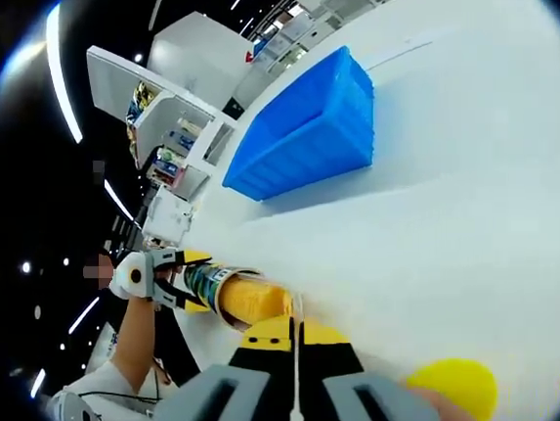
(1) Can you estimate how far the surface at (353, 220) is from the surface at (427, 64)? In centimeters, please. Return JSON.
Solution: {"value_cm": 23.3}
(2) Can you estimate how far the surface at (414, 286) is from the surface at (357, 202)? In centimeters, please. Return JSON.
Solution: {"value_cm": 9.6}
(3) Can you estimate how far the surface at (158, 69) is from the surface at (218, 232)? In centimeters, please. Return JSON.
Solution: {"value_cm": 324.5}
